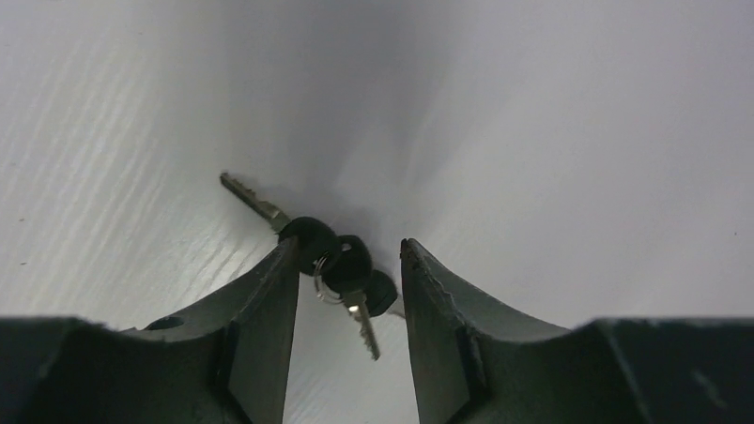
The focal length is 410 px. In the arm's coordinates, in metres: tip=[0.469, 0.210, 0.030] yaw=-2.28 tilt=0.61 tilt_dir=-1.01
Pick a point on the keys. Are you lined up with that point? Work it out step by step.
Keys: pixel (343, 260)
Going straight down, the gripper lands at: (341, 228)
Error right in the image: about 0.000 m
Error up in the image: about -0.012 m
Image right, in the arm's axes = (cos(yaw), sin(yaw)) = (cos(-2.28), sin(-2.28)) = (-0.651, -0.759)
Image up, in the arm's axes = (-sin(yaw), cos(yaw)) = (0.759, -0.651)
Move = error right * image right + error up * image up = 0.000 * (-0.651, -0.759) + (-0.012) * (0.759, -0.651) = (-0.009, 0.008) m
Target = tip + move = (0.469, 0.210) + (-0.009, 0.008) = (0.460, 0.218) m
Length of the move = sqrt((-0.009)^2 + 0.008^2) = 0.012 m
Lined up (within 0.02 m)? 0.012 < 0.02, so yes
